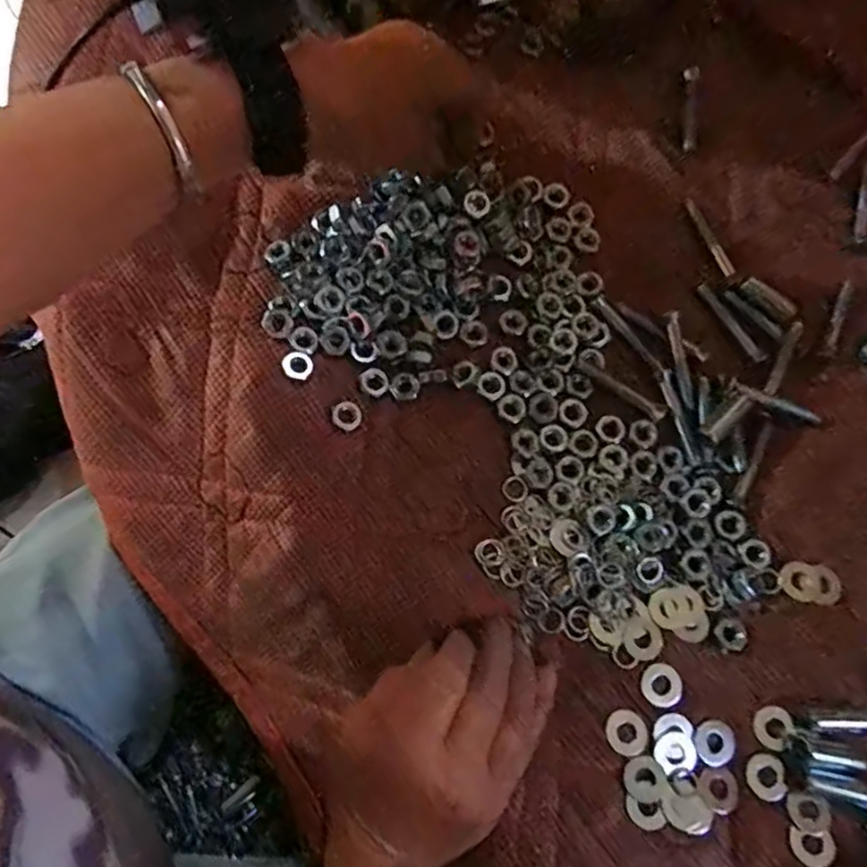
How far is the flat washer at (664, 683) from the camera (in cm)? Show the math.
Edge pixels: (661, 662), (661, 709)
Physical size: about 2.4 cm
Size in pixels = 709 - 662 = 47 px
Focal length: about 640 px
Distance = focal length * physical size / size in pixels = 640 * 2.4 / 47 = 32.7 cm
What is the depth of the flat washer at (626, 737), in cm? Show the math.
Edge pixels: (628, 709), (628, 759)
Physical size: about 2.5 cm
Size in pixels = 759 - 709 = 50 px
Distance = focal length * physical size / size in pixels = 640 * 2.5 / 50 = 32.0 cm
